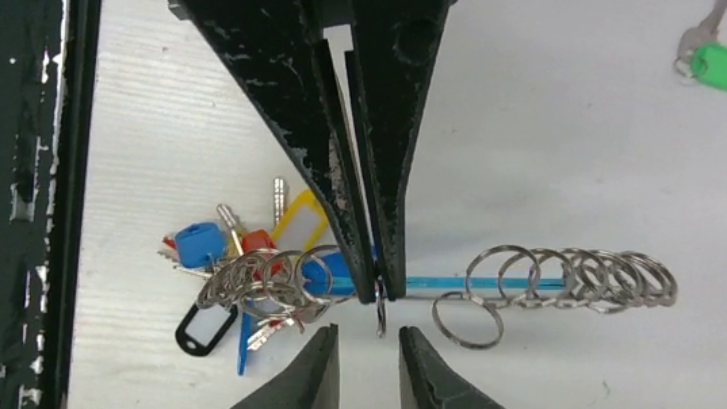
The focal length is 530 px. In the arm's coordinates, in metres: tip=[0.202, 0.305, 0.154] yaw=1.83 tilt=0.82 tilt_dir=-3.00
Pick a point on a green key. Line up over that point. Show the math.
Green key: pixel (723, 68)
Where the gripper would land: (338, 286)
Offset right in the picture ≈ 0.223 m
Offset up in the picture ≈ 0.125 m
Picture right, in the arm's axes = (cos(yaw), sin(yaw)) = (cos(1.83), sin(1.83)) = (-0.256, 0.967)
Picture up, in the arm's axes = (-sin(yaw), cos(yaw)) = (-0.967, -0.256)
Move = offset right · picture right + offset up · picture up = 0.223 · (-0.256, 0.967) + 0.125 · (-0.967, -0.256) = (-0.178, 0.184) m
Goal = tip + move = (0.202, 0.305) + (-0.178, 0.184) = (0.024, 0.489) m
Distance to move = √((-0.178)² + 0.184²) = 0.256 m
Lined up before the move (within 0.02 m)? 0.256 ≥ 0.02, so no
